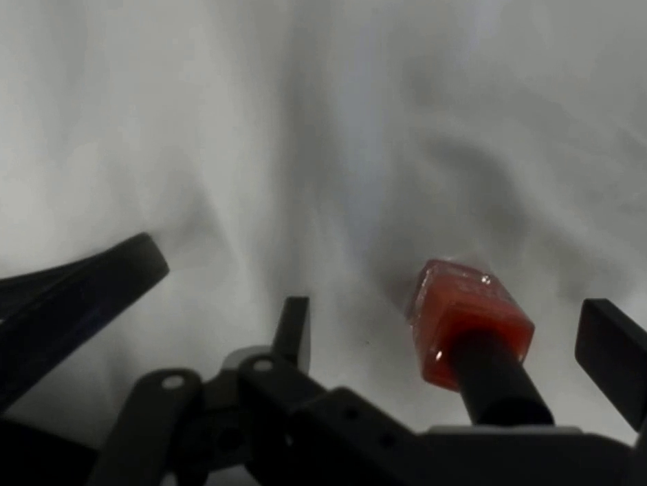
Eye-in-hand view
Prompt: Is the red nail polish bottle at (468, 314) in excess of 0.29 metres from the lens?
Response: no

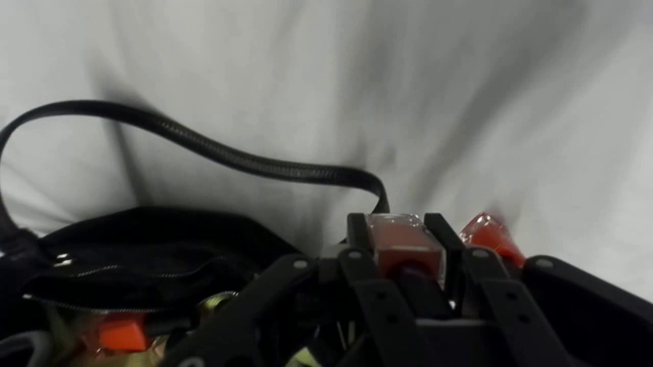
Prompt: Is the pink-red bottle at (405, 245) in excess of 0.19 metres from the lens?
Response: no

